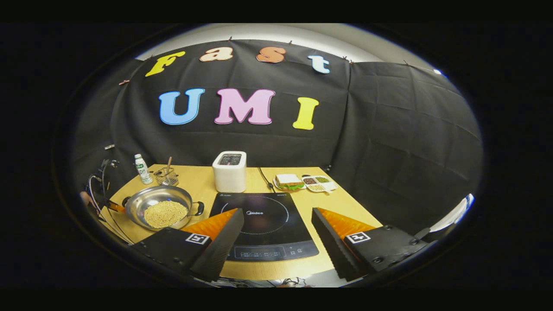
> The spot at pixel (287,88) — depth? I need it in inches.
28.1
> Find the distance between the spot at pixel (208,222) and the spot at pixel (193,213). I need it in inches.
13.5
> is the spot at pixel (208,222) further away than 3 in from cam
yes
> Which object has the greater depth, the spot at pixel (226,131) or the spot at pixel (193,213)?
spot at pixel (226,131)
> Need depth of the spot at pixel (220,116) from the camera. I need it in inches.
28.0
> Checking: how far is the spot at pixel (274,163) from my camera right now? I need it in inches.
37.6
